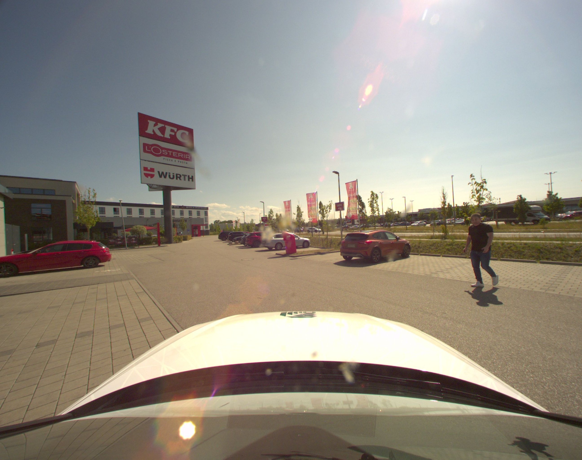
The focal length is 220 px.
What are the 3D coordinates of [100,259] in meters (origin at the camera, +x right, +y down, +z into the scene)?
(-10.43, 1.64, 11.69)

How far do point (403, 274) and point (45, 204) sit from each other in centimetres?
4029

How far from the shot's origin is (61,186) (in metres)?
30.4

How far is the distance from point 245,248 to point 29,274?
13.9m

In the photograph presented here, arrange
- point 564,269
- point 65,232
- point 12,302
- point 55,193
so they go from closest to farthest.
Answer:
point 12,302 → point 564,269 → point 65,232 → point 55,193

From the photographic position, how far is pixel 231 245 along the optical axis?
2743 centimetres

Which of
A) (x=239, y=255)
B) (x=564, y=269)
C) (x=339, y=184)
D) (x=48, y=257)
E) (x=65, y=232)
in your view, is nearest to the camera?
(x=564, y=269)

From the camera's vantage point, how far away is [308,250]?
16.3m

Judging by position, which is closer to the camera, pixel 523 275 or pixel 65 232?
pixel 523 275

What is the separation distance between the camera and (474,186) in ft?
44.5

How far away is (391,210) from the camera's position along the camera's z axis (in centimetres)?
5200

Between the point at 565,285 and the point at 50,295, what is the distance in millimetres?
13325

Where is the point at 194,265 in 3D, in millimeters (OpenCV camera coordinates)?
(-5134, 1850, 11126)

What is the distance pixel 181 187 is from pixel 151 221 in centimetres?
3964

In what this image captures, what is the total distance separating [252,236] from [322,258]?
12.2 meters

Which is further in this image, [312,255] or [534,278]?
[312,255]

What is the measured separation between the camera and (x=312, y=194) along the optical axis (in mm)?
29231

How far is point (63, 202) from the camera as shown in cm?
2804

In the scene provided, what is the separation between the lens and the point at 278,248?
18.5m

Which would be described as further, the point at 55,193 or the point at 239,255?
the point at 55,193

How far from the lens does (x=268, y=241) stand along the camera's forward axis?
18.2m

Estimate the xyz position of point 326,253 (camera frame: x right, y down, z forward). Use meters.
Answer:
(2.06, 1.64, 14.35)

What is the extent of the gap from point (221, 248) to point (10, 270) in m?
14.9
